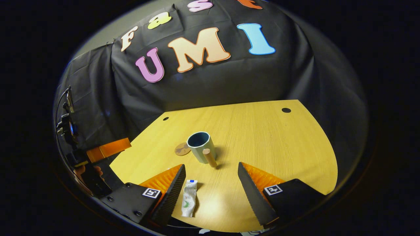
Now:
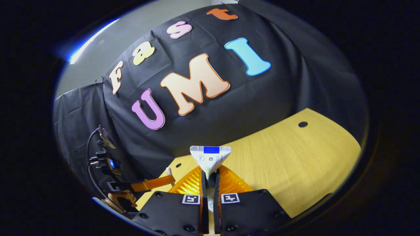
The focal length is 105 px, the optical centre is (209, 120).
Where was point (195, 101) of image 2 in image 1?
[194, 63]
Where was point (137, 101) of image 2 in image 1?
[142, 57]
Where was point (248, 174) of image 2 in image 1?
[222, 135]
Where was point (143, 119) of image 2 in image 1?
[144, 72]
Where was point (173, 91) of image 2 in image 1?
[178, 51]
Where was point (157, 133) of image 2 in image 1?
[153, 86]
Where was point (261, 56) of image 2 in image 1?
[268, 42]
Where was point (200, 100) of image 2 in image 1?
[199, 62]
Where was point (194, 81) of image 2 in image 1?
[199, 47]
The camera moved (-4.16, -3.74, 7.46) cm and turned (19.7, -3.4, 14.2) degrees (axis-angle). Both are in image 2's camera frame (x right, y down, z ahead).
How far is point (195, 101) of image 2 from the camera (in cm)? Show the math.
Match in image 1: (194, 63)
Lens distortion: too large to triangulate
Depth ≈ 58.7 cm
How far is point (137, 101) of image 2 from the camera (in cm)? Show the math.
Match in image 1: (142, 57)
Lens distortion: too large to triangulate
Depth ≈ 59.7 cm
